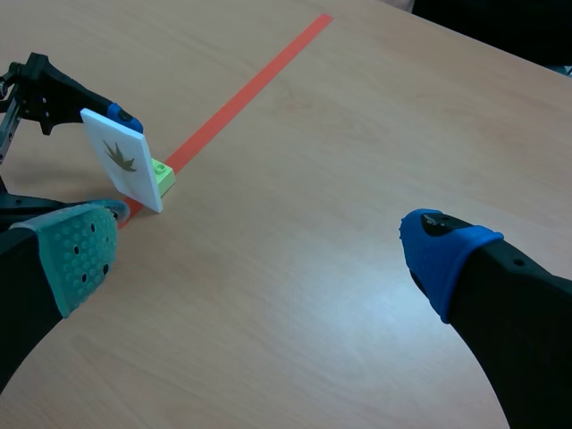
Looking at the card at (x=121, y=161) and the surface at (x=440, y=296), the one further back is the card at (x=121, y=161).
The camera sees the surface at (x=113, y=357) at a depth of 26.6 cm.
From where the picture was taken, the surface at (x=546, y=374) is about 6.4 cm away.
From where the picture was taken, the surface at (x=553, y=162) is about 42.7 cm away.
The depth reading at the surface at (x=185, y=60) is 45.5 cm.
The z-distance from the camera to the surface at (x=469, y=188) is 39.1 cm.
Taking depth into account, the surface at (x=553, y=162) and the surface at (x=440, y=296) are 44.5 cm apart.
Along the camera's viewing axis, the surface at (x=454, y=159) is 41.1 cm out.
